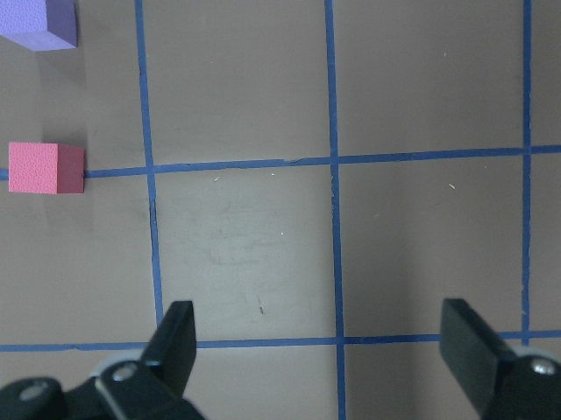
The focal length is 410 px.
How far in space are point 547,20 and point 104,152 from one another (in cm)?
57.6

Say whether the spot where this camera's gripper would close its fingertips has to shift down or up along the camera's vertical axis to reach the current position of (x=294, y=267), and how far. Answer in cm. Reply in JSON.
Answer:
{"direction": "down", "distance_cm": 3.8}

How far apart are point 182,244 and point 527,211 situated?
44.0cm

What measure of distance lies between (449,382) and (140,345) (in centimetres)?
41.0

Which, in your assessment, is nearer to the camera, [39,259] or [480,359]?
[480,359]

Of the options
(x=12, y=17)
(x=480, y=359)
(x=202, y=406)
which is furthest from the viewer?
(x=202, y=406)

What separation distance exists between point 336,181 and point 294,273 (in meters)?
0.13

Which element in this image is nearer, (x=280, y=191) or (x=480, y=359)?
(x=480, y=359)

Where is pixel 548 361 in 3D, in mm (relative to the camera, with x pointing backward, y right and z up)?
(-99, 63, -37)

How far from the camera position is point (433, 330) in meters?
0.53

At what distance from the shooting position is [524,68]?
19.72 inches

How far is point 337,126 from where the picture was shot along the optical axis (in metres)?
0.52

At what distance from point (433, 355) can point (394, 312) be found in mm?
76

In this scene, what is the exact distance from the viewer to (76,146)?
0.53m

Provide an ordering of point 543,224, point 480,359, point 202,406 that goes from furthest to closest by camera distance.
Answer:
point 202,406 → point 543,224 → point 480,359

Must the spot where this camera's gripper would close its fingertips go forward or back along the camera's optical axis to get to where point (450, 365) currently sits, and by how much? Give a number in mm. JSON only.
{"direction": "back", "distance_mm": 24}

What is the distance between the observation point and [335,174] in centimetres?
52.0

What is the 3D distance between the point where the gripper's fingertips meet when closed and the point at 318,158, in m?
0.38

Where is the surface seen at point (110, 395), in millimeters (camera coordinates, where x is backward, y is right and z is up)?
(-90, -39, -41)

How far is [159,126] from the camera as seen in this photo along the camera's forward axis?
0.53 metres

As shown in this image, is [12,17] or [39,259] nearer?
[12,17]

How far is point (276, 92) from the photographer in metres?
0.52

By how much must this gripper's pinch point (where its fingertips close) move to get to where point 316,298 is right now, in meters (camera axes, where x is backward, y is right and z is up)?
(-0.374, 0.026, -0.079)

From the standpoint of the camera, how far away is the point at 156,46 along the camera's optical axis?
0.52m

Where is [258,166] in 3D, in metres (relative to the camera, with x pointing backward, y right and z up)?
(-0.524, -0.038, 0.054)

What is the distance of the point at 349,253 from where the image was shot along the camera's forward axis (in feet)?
1.73

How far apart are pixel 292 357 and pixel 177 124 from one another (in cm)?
33.8
